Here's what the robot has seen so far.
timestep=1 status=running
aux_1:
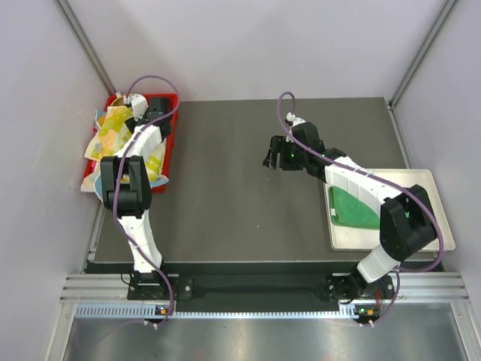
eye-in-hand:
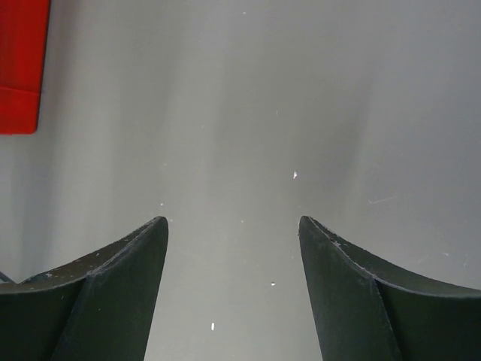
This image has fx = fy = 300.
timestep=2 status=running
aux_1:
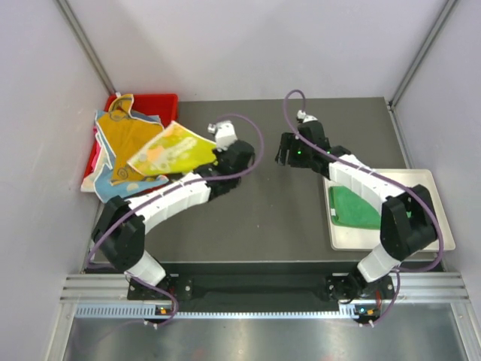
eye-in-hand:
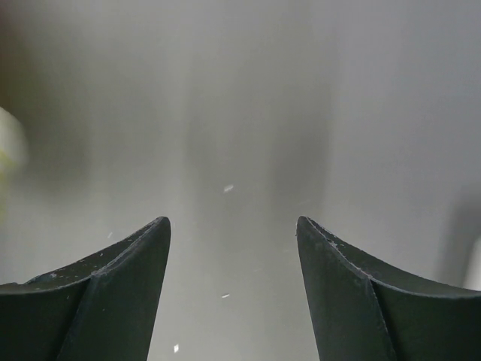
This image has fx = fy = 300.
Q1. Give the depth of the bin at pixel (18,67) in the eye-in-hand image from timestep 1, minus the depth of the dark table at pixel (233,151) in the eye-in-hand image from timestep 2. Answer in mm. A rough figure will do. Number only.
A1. 102

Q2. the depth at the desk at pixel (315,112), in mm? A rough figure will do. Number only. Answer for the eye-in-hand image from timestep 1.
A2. 250

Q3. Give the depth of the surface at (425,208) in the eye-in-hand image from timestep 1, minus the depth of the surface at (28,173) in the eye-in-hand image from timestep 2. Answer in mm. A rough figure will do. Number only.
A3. -146

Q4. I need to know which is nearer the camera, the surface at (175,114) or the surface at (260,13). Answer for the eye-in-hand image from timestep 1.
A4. surface at (260,13)

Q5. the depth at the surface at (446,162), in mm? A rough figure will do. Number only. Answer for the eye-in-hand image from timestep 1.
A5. 213

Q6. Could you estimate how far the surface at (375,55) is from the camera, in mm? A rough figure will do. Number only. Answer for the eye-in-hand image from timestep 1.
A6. 228

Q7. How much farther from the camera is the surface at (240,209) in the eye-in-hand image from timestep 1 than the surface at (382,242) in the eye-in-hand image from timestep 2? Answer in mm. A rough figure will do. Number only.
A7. 53

